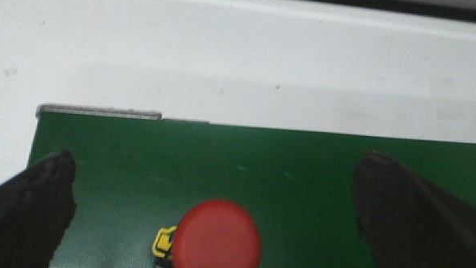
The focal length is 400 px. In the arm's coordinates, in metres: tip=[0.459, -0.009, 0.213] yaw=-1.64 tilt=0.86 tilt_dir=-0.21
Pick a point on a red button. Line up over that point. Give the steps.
Red button: pixel (216, 244)
Spot straight below the gripper: (192, 230)
Offset right in the image ≈ 0.009 m
Offset up in the image ≈ -0.004 m
Image right, in the arm's axes = (cos(yaw), sin(yaw)) = (cos(-1.64), sin(-1.64)) = (-0.069, -0.998)
Image up, in the arm's axes = (-sin(yaw), cos(yaw)) = (0.998, -0.069)
Move = offset right · image right + offset up · image up = 0.009 · (-0.069, -0.998) + (-0.004) · (0.998, -0.069) = (-0.005, -0.009) m
Goal = tip + move = (0.459, -0.009) + (-0.005, -0.009) = (0.454, -0.018) m
Distance to move = √((-0.005)² + (-0.009)²) = 0.010 m
Lined up before the move (within 0.02 m)? 0.010 < 0.02, so yes
